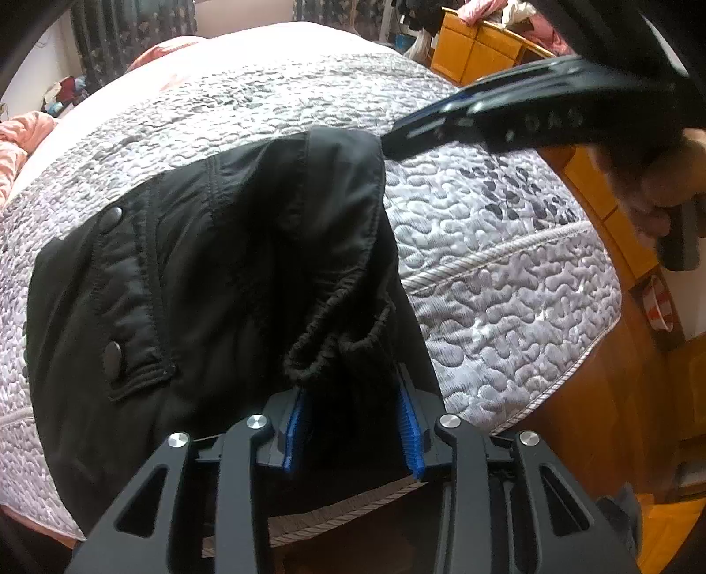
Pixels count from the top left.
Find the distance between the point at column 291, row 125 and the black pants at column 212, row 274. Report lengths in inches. 11
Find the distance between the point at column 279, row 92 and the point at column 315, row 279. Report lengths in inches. 16
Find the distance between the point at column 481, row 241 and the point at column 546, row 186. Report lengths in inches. 9
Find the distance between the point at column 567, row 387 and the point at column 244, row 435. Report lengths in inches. 11
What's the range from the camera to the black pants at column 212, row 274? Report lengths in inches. 5
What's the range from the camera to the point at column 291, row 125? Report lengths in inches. 11
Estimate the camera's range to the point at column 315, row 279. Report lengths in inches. 5
